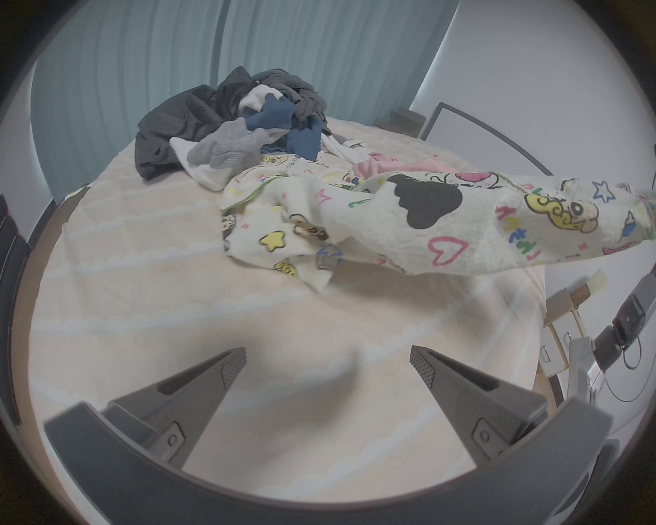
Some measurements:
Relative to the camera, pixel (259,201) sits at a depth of 19 cm.
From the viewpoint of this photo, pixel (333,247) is 15 cm away.
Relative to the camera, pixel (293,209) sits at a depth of 15 cm.
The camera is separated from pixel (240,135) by 23 cm.
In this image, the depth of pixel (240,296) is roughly 15 cm.
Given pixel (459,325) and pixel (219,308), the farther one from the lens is pixel (459,325).
